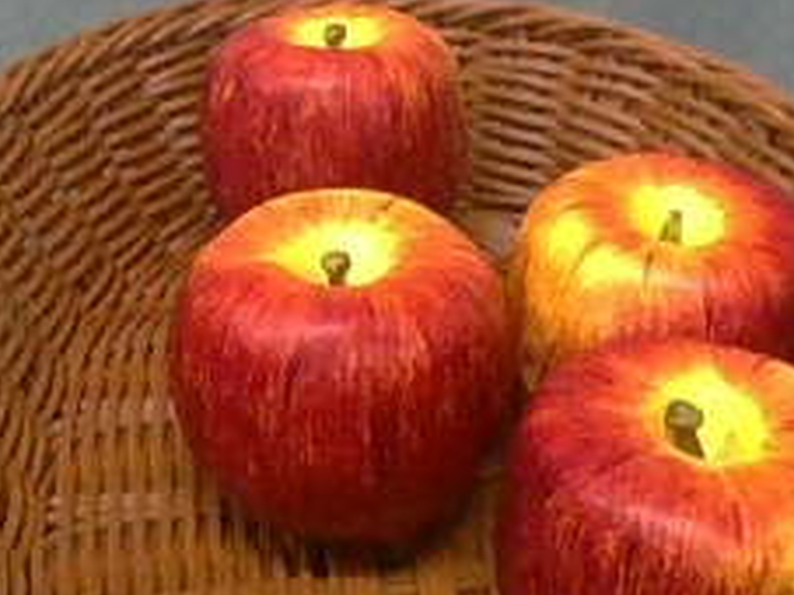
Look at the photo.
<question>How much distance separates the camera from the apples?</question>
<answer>261 millimeters</answer>
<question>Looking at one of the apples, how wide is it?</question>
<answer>69 millimeters</answer>
